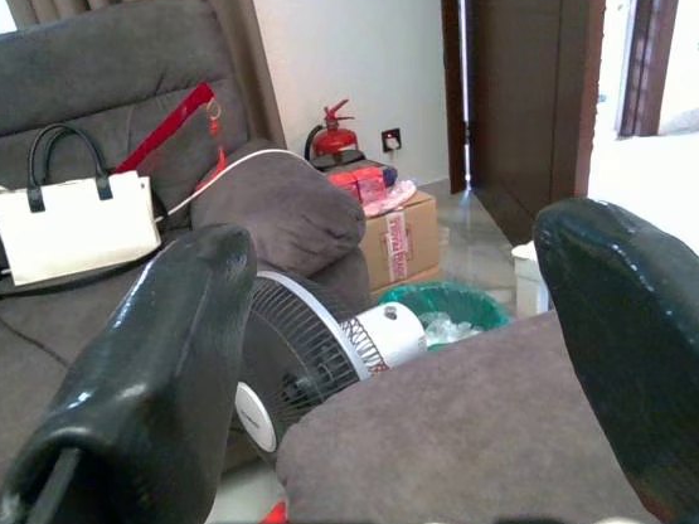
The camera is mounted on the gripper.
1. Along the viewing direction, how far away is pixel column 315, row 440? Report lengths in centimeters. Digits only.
42.7
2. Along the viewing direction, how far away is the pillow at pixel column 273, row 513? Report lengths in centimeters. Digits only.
46.2
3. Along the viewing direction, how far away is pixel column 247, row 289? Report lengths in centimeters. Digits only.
9.0
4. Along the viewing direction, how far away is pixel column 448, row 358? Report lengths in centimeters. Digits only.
47.2
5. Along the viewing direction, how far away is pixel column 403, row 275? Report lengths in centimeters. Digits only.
121.0
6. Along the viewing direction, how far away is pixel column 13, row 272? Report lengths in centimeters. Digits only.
98.8
